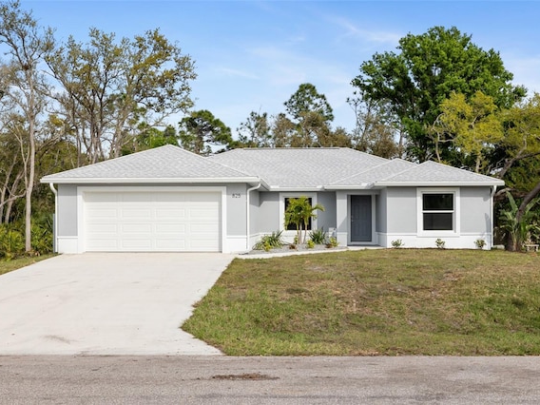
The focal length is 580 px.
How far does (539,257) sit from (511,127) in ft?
42.2

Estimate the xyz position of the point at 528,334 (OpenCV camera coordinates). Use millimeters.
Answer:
(4743, 2420, 10633)

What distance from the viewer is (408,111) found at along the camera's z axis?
38.6 meters

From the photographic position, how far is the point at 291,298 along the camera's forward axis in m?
12.3

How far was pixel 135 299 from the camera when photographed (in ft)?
39.9

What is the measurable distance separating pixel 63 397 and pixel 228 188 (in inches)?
560

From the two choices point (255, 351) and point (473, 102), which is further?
point (473, 102)

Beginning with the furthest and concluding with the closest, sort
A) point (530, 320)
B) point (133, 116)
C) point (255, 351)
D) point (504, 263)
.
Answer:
point (133, 116) → point (504, 263) → point (530, 320) → point (255, 351)

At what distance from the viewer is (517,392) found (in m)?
5.98

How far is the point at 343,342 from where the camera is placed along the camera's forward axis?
9691mm

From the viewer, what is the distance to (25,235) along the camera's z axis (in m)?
23.2

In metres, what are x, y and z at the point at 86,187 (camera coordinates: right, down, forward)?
(-6.26, -0.50, 19.94)

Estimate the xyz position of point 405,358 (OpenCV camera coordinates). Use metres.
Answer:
(1.91, 2.21, 8.19)

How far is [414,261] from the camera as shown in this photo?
16.4m

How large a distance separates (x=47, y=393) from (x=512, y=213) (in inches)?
798

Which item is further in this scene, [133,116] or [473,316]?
[133,116]

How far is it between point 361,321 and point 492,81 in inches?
1100

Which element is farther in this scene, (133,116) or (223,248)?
(133,116)

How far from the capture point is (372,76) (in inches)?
1568

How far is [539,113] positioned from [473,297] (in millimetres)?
17243

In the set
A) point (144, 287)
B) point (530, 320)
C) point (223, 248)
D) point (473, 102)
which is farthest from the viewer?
point (473, 102)

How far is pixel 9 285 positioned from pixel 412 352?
9531mm

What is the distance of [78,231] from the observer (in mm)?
19737
